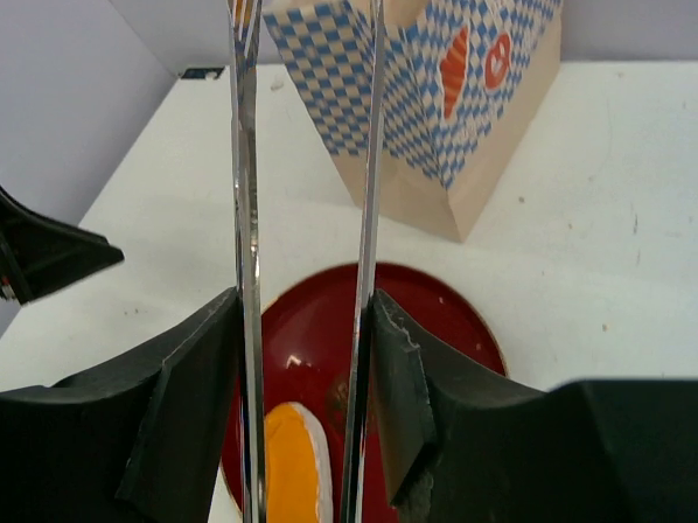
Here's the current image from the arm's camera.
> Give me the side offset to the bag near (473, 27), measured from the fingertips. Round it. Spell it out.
Right by thirteen centimetres.
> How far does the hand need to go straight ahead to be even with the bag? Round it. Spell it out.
Thirty centimetres.
